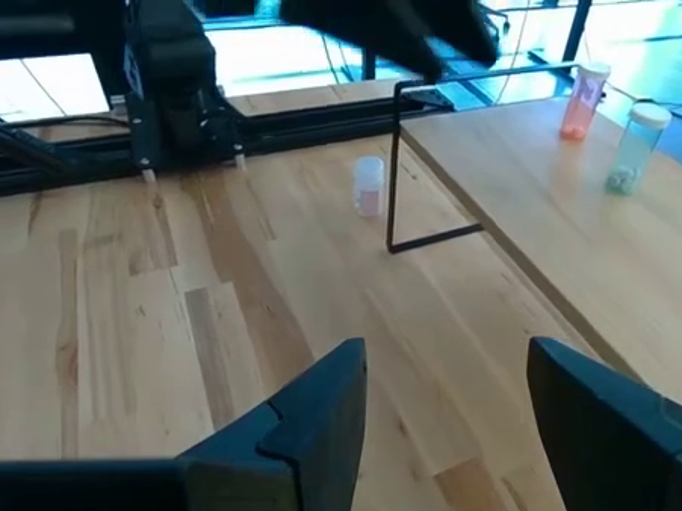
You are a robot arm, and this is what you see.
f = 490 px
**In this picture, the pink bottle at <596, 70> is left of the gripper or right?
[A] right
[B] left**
A

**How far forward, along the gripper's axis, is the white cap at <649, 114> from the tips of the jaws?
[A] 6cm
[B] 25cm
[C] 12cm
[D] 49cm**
B

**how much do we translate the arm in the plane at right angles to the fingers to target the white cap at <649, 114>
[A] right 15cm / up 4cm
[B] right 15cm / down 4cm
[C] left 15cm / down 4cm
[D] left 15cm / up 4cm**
A

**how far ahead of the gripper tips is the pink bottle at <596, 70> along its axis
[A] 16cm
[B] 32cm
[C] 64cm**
B

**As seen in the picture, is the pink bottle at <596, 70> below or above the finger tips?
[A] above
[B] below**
A

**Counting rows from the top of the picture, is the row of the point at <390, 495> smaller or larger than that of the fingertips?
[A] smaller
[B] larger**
B

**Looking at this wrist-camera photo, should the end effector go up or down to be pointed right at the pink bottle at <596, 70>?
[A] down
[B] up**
B

